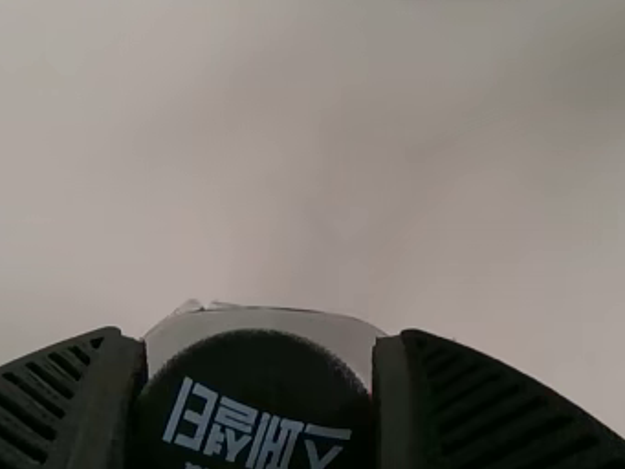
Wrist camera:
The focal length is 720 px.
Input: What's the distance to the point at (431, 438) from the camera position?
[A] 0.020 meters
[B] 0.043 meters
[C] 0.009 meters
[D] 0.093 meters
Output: [D] 0.093 meters
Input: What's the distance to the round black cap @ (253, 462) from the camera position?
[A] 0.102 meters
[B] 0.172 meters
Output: [A] 0.102 meters
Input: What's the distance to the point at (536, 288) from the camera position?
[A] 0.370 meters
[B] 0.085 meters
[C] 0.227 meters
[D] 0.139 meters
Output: [A] 0.370 meters
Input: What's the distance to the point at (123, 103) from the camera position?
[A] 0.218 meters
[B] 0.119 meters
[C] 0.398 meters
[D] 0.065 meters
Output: [C] 0.398 meters
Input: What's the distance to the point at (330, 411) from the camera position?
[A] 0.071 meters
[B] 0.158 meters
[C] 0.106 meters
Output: [C] 0.106 meters
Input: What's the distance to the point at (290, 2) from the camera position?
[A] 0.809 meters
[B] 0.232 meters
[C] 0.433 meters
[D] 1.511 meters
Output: [C] 0.433 meters
